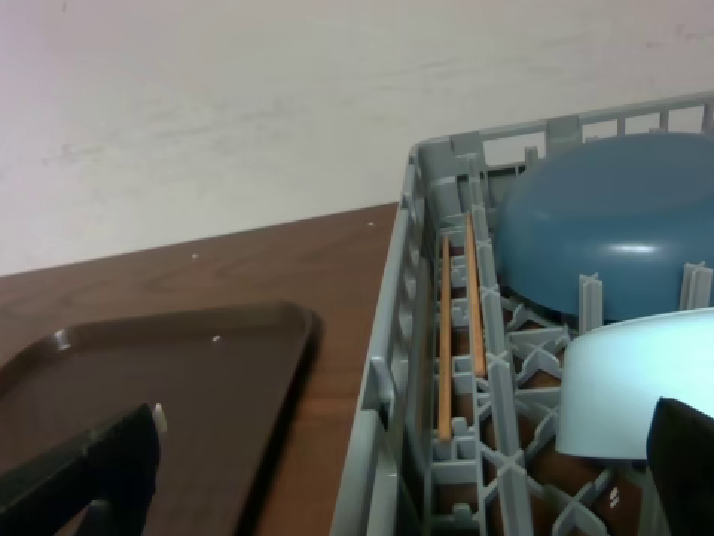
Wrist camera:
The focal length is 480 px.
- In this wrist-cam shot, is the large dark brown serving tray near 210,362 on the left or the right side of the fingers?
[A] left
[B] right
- [A]
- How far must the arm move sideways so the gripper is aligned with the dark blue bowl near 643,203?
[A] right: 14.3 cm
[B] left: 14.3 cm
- [A]
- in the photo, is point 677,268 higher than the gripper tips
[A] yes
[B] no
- [A]
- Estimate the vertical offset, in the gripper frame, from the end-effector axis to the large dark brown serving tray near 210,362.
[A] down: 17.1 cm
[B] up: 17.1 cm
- [A]
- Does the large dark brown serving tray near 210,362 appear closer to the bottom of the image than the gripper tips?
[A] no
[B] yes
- [A]
